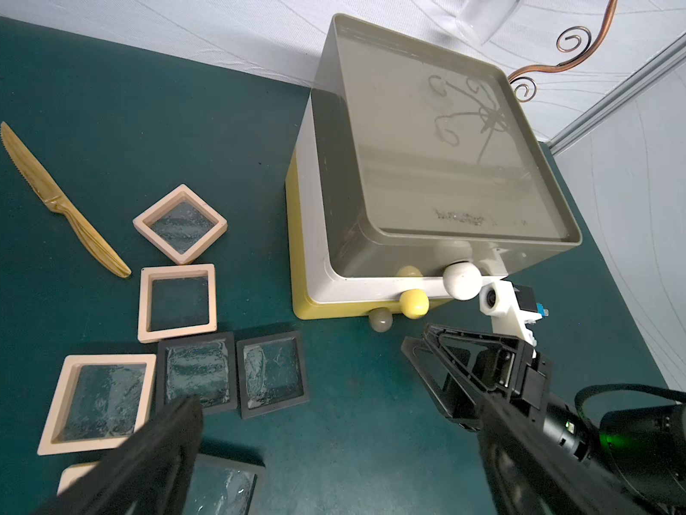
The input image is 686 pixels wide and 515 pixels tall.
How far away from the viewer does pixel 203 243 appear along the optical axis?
1.084 feet

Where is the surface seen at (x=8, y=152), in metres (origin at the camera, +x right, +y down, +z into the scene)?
(-0.363, -0.107, 0.304)

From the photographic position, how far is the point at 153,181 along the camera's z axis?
0.347 metres

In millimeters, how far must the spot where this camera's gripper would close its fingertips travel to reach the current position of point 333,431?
250

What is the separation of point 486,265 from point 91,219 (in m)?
0.404

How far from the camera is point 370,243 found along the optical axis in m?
0.180

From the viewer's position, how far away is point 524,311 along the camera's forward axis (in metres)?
0.285

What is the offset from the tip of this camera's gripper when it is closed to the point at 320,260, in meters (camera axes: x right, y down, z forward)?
(-0.019, -0.046, 0.156)

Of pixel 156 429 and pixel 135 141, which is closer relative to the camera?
pixel 156 429

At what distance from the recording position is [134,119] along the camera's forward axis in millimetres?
370

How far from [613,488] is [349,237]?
264 millimetres

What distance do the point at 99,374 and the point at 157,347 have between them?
48 millimetres

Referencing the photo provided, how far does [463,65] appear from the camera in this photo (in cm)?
27.6

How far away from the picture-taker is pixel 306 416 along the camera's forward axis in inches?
12.14

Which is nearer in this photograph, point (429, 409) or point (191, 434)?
point (191, 434)

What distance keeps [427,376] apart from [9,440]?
0.354 m

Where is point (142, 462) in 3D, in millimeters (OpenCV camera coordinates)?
(-49, 47, 70)

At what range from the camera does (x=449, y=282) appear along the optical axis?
0.763 ft

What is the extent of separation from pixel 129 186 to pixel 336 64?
27.8 centimetres

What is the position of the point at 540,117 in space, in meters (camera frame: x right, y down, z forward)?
(0.470, -0.313, 0.684)

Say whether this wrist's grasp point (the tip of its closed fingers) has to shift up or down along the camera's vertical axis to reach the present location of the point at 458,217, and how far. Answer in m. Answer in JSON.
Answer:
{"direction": "up", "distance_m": 0.075}

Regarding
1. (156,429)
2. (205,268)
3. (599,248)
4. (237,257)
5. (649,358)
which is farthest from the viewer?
(599,248)

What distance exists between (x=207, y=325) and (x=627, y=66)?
893 millimetres

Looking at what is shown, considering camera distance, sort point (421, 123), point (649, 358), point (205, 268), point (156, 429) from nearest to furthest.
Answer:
point (156, 429), point (421, 123), point (205, 268), point (649, 358)

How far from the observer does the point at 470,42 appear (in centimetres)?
47.5

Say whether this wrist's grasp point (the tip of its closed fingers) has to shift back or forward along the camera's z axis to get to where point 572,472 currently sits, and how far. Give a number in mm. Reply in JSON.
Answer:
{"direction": "back", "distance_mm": 33}
